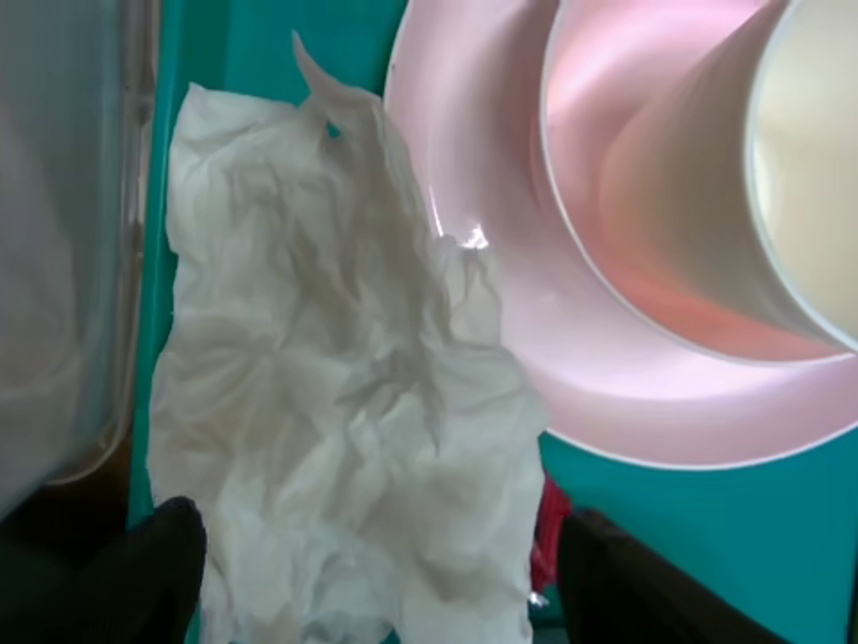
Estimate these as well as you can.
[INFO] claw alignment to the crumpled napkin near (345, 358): Left by 0.9 centimetres / up by 0.4 centimetres.
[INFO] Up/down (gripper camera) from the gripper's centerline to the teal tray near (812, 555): Down.
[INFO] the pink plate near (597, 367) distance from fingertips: 11.2 centimetres.
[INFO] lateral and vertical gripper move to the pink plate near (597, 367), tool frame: Right by 6.7 centimetres / down by 2.0 centimetres.
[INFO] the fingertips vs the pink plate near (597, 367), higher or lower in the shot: Lower.
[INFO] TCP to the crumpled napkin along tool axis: 4.9 centimetres.
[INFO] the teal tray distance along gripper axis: 7.2 centimetres.
